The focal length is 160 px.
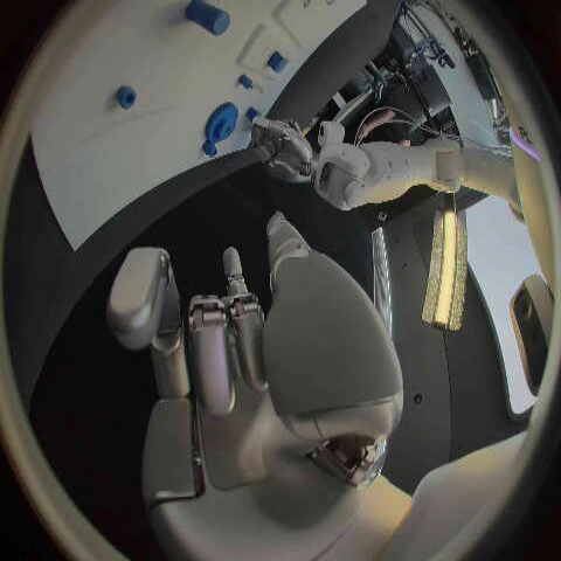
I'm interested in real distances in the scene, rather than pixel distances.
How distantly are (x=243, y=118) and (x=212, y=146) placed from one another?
8.7 cm

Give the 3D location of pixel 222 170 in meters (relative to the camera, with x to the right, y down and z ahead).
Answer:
(-0.146, -0.243, 0.381)

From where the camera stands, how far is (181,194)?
0.961ft

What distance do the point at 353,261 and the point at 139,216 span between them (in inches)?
73.24

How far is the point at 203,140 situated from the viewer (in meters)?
0.206

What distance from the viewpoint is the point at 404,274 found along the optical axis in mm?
1699

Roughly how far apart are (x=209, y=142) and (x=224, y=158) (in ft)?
0.493

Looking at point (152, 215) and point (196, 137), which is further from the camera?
point (152, 215)

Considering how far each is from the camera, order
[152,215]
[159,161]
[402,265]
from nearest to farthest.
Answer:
[159,161] < [152,215] < [402,265]

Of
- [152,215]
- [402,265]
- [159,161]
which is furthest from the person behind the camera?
[402,265]

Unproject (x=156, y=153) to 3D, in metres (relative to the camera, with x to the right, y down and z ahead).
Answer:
(-0.152, -0.129, 0.141)

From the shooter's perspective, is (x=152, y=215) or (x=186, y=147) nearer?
(x=186, y=147)

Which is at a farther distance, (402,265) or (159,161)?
(402,265)

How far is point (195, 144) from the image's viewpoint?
19.6 cm

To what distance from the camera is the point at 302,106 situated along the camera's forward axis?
1.263 ft

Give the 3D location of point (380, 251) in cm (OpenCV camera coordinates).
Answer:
(159.8, -34.6, 209.4)

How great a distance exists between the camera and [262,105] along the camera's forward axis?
24.4 centimetres

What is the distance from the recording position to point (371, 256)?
85.17 inches

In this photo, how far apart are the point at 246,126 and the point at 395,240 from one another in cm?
264.4

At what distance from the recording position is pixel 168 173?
0.194 metres

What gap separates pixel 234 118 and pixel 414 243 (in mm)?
2595

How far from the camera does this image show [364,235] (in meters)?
2.151

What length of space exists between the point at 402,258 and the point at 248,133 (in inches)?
94.82
